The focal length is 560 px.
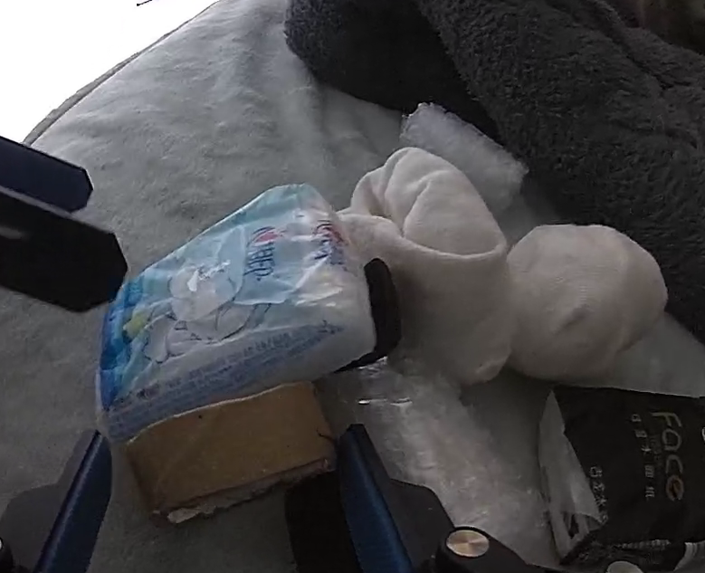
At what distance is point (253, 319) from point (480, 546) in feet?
0.220

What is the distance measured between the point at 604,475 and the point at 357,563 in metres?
0.075

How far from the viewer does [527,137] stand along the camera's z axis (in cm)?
25.1

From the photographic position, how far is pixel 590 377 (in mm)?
161

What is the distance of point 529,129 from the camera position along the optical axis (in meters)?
0.248

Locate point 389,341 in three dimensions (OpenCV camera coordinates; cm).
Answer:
(1.0, 1.5, 15.1)

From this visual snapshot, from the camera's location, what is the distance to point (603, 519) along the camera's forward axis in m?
0.130

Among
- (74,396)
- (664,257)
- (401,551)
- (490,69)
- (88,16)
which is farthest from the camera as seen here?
(88,16)

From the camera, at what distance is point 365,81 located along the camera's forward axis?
1.052 feet

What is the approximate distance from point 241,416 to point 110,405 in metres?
0.042

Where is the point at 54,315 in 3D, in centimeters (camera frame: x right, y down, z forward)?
(-9.5, 0.9, 16.0)

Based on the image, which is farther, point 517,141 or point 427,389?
point 517,141

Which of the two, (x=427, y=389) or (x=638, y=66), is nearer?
(x=427, y=389)

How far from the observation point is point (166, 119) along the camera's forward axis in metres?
0.268

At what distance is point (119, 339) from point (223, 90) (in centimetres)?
20.5

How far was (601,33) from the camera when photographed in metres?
0.254

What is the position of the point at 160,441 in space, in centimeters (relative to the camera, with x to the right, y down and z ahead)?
(-3.7, 3.1, 10.3)

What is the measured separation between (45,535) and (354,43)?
0.298 meters

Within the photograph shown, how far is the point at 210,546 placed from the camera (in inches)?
4.80

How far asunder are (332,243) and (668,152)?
183 mm

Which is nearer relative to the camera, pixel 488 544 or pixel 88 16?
pixel 488 544

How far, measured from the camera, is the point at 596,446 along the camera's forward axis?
5.75 inches

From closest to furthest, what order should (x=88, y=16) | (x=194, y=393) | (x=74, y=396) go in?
(x=194, y=393) < (x=74, y=396) < (x=88, y=16)
